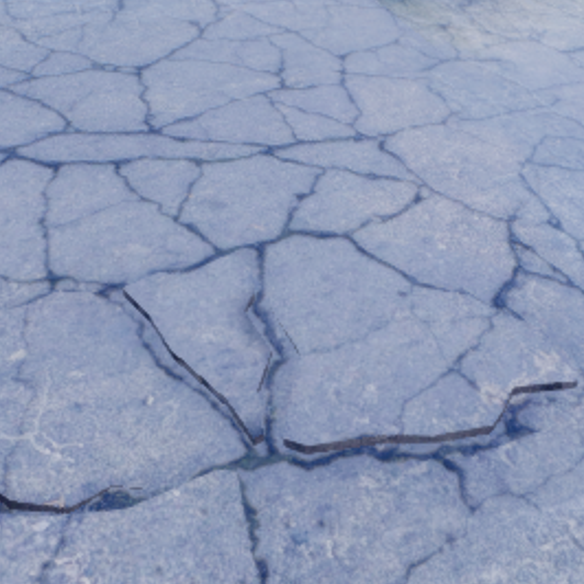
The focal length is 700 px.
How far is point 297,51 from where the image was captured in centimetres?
449

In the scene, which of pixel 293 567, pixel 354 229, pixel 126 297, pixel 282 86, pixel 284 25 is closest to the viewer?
pixel 293 567

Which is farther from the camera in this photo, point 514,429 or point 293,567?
point 514,429

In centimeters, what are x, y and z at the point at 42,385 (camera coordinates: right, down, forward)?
(-76, 26, 261)

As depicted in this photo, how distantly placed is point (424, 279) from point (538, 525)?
3.63 ft

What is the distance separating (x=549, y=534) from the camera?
6.99 feet

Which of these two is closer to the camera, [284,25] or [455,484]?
[455,484]

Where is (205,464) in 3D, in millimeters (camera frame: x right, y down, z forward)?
(-230, 495, 2407)

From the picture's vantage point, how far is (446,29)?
4839mm

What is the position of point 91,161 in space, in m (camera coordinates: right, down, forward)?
(-0.92, -0.65, 3.57)

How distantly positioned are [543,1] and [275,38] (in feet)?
8.03

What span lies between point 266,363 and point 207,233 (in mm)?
797

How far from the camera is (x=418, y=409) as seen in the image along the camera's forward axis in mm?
2440

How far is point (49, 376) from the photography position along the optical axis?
264cm

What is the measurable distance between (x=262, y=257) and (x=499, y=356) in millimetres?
1075

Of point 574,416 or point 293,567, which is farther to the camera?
point 574,416

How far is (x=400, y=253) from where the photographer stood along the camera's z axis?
3.07 meters

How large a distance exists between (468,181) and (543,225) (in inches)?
18.4

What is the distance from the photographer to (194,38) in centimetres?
459

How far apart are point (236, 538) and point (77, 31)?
353 centimetres

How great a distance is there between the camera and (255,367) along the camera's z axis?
8.57ft

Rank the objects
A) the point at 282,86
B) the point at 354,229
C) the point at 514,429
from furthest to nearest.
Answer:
the point at 282,86, the point at 354,229, the point at 514,429

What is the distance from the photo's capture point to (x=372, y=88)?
4147mm
